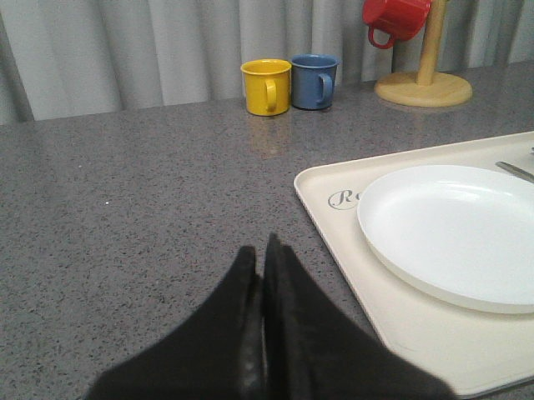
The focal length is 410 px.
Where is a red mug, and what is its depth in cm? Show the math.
Position in the image: (401, 18)
Edge pixels: (367, 24), (423, 24)
Size in pixels = 423 - 367 = 56 px
Actual size ≈ 7.6 cm
Distance = focal length · actual size / size in pixels = 410 · 7.6 / 56 = 55.6 cm
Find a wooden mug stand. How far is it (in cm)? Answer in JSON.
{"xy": [425, 87], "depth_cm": 65.9}
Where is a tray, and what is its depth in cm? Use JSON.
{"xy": [481, 352], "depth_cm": 25.9}
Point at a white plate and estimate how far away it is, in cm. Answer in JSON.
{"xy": [449, 228], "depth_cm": 36.2}
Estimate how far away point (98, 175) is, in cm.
48.2
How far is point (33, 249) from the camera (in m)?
0.37
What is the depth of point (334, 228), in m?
0.37
